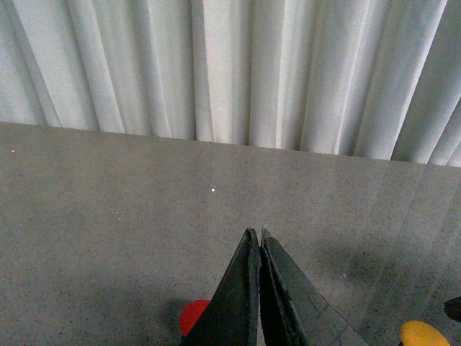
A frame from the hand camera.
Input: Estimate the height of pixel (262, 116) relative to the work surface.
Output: 0.09 m
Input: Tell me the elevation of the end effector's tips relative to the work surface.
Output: 0.24 m
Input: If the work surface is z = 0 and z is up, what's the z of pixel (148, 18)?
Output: 0.29 m
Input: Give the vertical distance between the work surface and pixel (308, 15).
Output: 0.30 m
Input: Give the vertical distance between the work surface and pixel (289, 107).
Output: 0.11 m
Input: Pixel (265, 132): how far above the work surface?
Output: 0.05 m
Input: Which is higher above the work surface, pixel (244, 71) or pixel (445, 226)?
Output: Pixel (244, 71)
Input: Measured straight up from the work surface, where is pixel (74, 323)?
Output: 0.00 m
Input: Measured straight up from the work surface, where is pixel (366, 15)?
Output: 0.30 m
